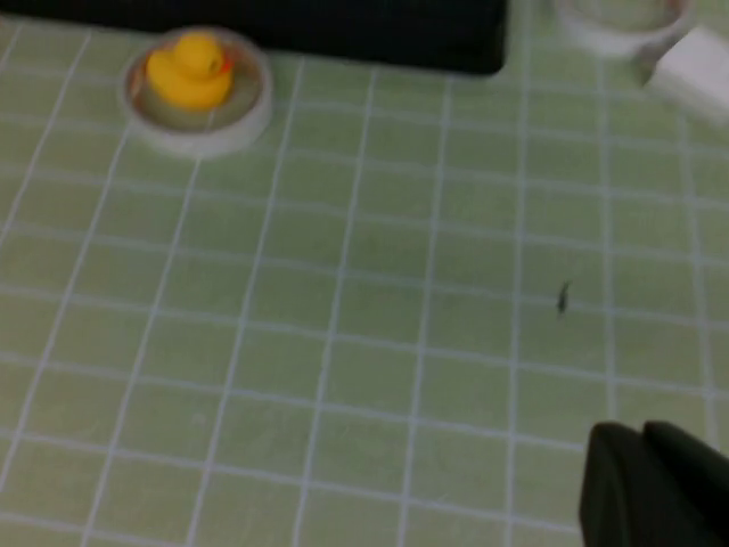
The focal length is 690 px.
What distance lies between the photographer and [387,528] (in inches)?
12.99

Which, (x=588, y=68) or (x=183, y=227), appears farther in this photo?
(x=588, y=68)

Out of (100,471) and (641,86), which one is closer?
(100,471)

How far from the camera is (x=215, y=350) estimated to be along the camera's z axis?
0.368 metres

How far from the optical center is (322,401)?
356mm

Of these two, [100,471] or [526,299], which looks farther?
[526,299]

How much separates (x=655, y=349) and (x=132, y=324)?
0.279m

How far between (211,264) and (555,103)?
0.785ft

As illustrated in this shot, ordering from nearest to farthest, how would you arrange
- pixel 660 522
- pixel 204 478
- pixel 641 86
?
pixel 660 522 → pixel 204 478 → pixel 641 86

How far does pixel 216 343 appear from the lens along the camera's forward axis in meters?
0.369

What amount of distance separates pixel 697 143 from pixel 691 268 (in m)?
0.091

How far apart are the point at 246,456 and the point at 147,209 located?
0.159 m

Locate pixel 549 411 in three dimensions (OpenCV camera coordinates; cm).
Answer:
(9.6, 6.3, 35.4)

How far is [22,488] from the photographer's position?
338 mm

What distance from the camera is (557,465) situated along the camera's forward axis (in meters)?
0.343

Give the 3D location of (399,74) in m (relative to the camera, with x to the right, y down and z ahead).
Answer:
(0.024, -0.140, 0.453)

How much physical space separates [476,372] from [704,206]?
174mm

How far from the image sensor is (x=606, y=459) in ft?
0.346

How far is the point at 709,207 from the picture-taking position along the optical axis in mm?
408

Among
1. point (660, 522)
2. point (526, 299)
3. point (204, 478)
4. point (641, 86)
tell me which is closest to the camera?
point (660, 522)

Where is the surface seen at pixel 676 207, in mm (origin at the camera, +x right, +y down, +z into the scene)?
(184, -47, 408)

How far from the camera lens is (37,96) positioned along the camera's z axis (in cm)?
44.0

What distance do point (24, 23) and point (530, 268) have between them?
371mm
